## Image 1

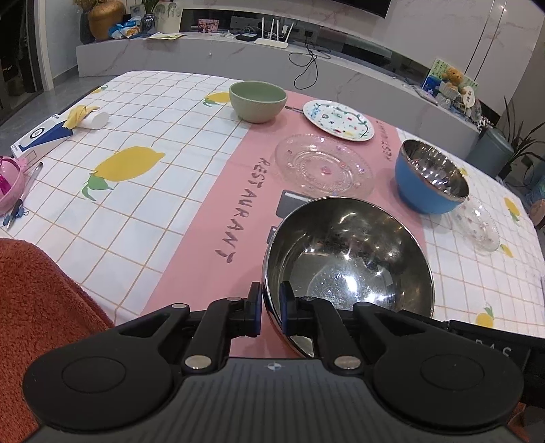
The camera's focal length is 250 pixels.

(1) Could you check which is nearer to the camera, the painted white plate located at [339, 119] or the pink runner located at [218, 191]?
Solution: The pink runner
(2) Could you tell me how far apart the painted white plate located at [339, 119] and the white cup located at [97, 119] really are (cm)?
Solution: 42.9 centimeters
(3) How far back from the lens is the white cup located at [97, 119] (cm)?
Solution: 30.8 centimeters
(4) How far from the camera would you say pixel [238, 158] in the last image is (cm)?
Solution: 32.1 centimeters
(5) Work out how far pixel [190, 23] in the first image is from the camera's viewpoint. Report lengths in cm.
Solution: 124.6 centimeters
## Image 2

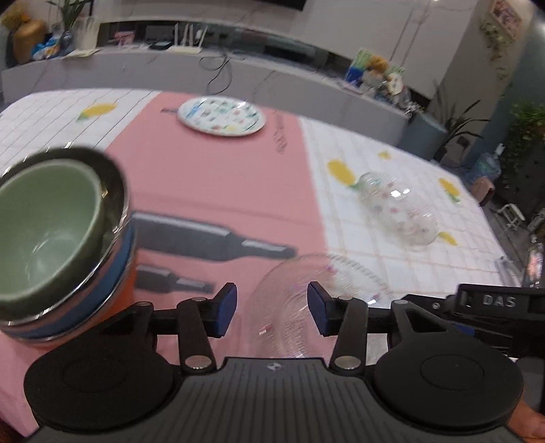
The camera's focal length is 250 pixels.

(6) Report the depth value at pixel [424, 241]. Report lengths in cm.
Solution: 31.1 centimeters
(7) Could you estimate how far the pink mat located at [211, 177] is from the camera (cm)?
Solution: 27.6 centimeters
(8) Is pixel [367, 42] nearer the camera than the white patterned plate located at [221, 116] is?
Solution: No
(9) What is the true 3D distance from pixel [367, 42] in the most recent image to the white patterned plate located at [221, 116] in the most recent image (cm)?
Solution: 144.7 centimeters
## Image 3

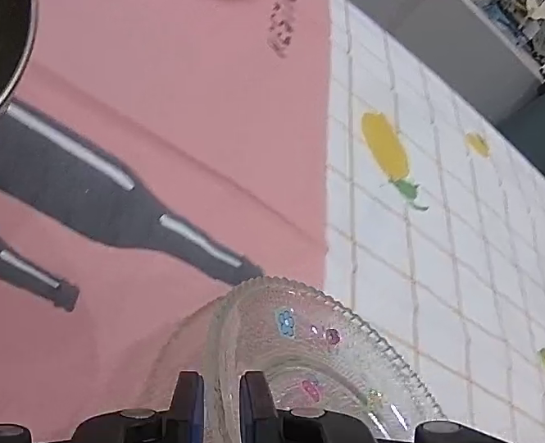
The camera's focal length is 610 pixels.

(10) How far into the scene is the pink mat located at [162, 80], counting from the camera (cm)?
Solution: 28.1 centimeters
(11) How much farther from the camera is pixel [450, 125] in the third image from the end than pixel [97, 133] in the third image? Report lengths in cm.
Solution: 95.7 centimeters
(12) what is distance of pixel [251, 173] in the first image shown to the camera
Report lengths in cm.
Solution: 30.9 centimeters
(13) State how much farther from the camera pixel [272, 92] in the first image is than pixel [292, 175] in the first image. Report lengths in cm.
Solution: 7.4 centimeters
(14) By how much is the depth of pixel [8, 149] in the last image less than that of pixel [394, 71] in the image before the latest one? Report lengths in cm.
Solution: 109.5 centimeters
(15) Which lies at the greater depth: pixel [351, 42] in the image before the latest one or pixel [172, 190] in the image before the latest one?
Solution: Pixel [351, 42] in the image before the latest one
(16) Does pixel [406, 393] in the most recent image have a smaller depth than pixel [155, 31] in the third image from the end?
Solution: Yes
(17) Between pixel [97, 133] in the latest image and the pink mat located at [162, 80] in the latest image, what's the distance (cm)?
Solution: 5.7 centimeters
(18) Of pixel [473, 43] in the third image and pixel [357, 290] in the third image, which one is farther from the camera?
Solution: Pixel [473, 43] in the third image
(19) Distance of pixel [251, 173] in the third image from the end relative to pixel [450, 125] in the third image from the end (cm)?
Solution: 153.4 centimeters
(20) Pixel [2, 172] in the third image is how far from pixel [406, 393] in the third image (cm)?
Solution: 15.7 centimeters
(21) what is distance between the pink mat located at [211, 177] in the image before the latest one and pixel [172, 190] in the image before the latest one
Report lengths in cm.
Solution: 4.9 centimeters
